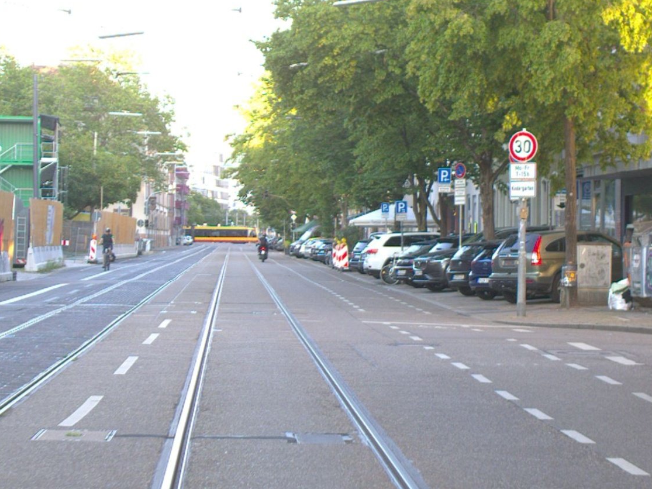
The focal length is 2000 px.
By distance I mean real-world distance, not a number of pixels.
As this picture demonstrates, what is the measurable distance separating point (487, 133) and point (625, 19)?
1323cm

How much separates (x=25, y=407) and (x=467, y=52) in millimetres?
26026

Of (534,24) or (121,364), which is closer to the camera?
(121,364)

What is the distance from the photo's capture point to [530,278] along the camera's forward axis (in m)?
46.1

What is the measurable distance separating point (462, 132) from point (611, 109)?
17833 millimetres

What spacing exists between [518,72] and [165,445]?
30.9m

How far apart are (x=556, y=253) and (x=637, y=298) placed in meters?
5.04

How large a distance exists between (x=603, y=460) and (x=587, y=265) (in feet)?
90.2

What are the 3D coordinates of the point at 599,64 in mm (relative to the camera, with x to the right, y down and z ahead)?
(5466, -3586, 40534)

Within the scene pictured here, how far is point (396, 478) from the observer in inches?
480

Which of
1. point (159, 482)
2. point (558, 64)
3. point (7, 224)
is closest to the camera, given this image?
point (159, 482)

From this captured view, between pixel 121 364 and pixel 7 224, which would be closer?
pixel 121 364

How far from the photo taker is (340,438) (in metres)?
14.3

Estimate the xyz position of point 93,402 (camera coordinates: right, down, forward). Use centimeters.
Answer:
(-198, 134, 1696)

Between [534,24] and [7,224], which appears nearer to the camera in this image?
[534,24]

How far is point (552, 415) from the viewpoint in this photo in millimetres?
16987

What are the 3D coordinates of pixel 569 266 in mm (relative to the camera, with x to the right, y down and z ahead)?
(5504, 493, 45710)

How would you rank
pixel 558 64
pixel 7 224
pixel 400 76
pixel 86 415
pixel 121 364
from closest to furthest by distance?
pixel 86 415, pixel 121 364, pixel 558 64, pixel 400 76, pixel 7 224

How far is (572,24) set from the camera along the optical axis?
3840cm

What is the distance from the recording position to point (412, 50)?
53303mm

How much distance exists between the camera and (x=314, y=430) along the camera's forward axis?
49.4 ft

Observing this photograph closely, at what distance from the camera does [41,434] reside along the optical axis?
46.9ft

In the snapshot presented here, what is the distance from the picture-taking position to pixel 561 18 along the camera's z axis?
3841 centimetres
